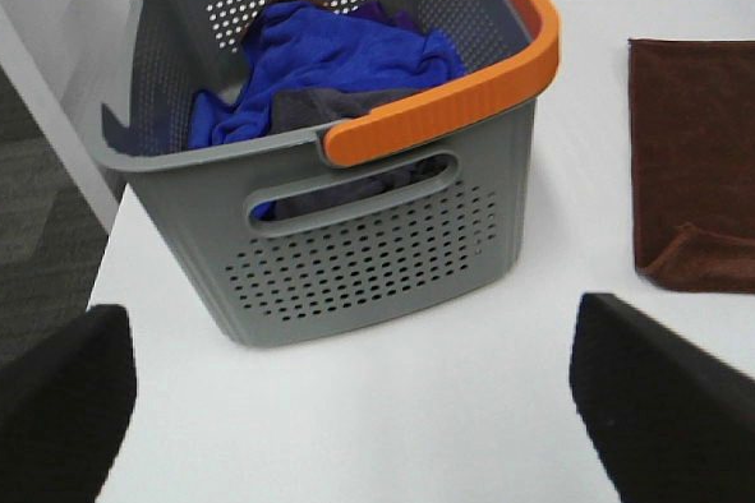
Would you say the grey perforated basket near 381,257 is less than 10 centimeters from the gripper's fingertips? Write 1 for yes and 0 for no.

0

